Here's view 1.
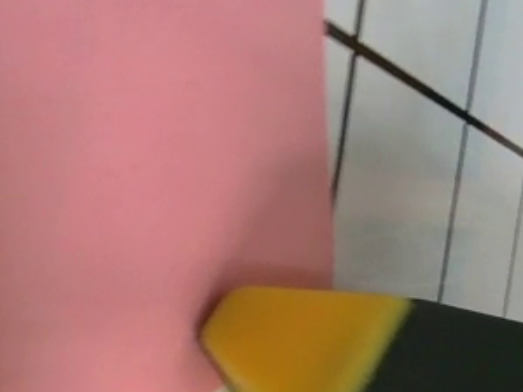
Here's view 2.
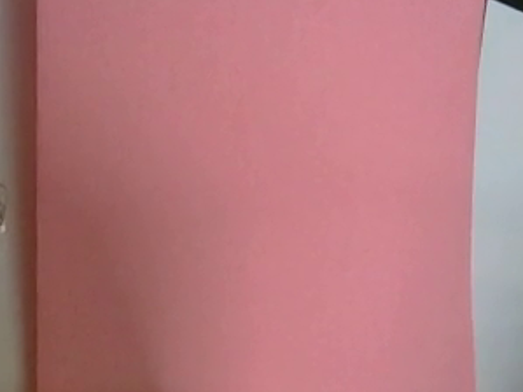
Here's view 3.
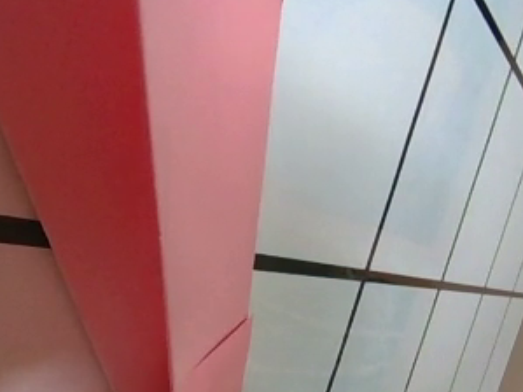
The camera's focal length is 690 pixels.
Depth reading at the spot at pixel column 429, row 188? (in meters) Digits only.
0.262

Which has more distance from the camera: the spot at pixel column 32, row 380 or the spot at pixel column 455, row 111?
spot at pixel column 455, row 111

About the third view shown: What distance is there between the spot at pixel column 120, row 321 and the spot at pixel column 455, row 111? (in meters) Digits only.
0.185

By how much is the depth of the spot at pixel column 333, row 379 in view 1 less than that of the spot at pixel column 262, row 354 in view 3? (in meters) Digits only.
0.052

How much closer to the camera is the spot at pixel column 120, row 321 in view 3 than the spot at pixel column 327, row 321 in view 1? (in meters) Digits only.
0.024

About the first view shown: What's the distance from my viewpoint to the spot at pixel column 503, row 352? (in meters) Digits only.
0.133

